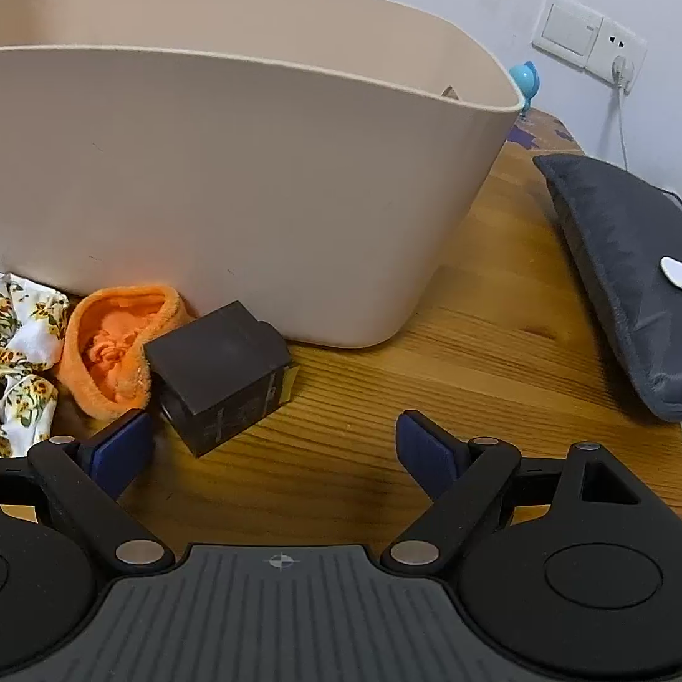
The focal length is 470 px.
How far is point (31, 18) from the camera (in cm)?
25.2
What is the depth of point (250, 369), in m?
0.150
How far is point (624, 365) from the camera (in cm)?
18.7
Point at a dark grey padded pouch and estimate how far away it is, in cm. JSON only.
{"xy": [639, 270], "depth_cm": 20.7}
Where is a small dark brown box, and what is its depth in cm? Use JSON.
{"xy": [220, 377], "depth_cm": 14.6}
